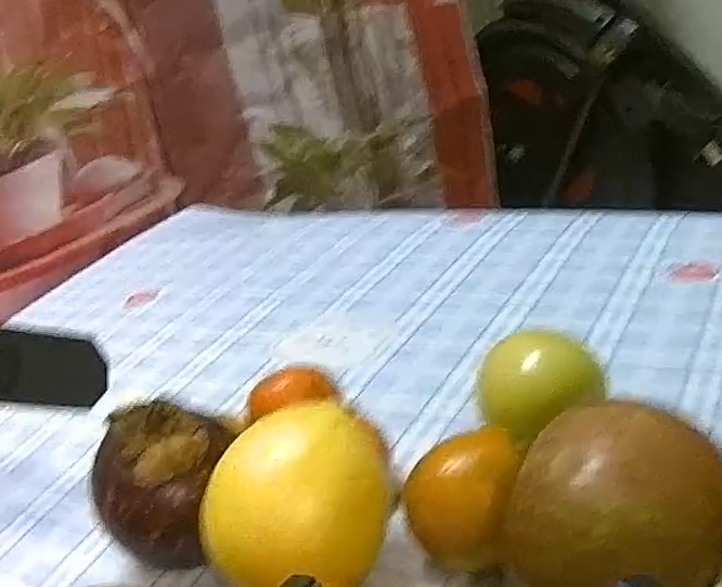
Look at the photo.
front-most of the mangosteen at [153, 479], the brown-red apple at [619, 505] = the brown-red apple
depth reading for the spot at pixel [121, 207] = 98.1 centimeters
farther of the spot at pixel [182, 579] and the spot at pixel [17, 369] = the spot at pixel [182, 579]
